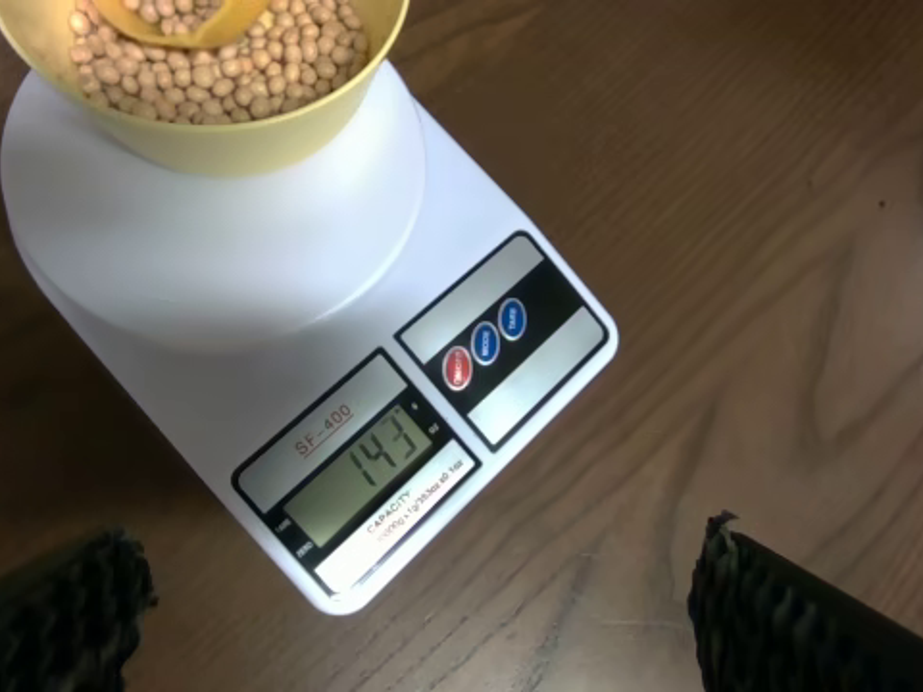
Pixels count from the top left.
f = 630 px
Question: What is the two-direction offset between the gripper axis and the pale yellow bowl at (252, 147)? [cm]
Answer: 4.8 centimeters to the left and 4.6 centimeters up

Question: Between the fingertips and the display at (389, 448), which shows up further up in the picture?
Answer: The display at (389, 448)

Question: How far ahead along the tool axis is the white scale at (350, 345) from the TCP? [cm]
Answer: 12.7 centimeters

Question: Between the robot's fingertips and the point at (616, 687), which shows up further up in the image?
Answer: The robot's fingertips

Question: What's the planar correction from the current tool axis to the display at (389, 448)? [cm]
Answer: 1.3 centimeters to the left and 5.5 centimeters down

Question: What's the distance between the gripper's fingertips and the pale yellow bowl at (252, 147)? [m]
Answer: 0.127 meters

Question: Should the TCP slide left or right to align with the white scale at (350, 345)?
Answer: Left

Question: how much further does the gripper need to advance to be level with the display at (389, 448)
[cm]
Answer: 10.8 centimeters

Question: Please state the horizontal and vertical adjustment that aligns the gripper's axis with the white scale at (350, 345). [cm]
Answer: 2.6 centimeters to the left and 2.4 centimeters down

